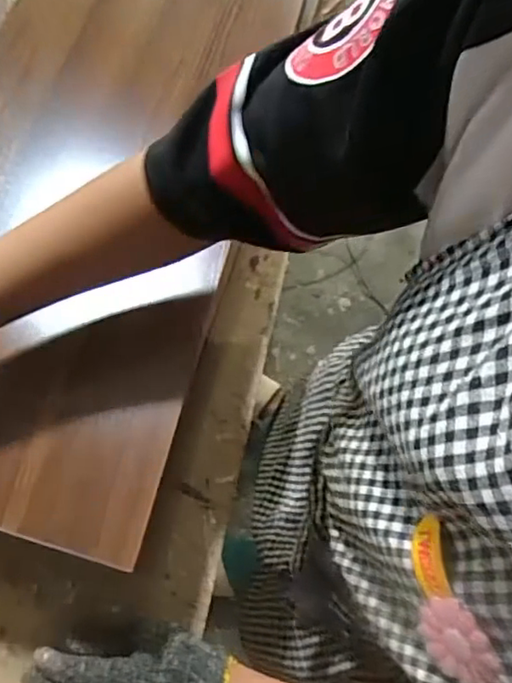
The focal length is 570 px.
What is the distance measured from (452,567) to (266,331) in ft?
1.174

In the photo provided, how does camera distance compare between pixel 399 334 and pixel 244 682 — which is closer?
pixel 399 334

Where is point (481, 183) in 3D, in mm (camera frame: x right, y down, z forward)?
(91, -66, 268)

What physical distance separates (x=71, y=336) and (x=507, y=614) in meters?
0.360

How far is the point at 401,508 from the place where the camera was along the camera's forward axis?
1.060ft

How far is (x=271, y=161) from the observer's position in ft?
1.102

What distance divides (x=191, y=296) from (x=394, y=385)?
0.241 meters

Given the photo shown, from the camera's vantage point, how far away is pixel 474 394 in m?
0.238

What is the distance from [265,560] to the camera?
0.597 metres

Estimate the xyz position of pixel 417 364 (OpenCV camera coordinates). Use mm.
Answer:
(70, 12, 280)

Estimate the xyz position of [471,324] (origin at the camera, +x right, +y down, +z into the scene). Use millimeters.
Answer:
(85, -6, 257)

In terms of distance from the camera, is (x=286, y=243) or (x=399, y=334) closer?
(x=399, y=334)

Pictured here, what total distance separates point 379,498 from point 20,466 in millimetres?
248

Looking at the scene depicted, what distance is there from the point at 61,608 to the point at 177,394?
216 mm

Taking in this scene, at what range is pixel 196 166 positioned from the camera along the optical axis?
369 millimetres

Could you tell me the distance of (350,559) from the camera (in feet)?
1.280

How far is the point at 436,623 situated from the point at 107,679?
0.263 metres

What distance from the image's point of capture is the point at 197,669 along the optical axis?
0.424 meters

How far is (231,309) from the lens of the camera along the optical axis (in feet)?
1.986

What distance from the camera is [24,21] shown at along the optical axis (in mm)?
617
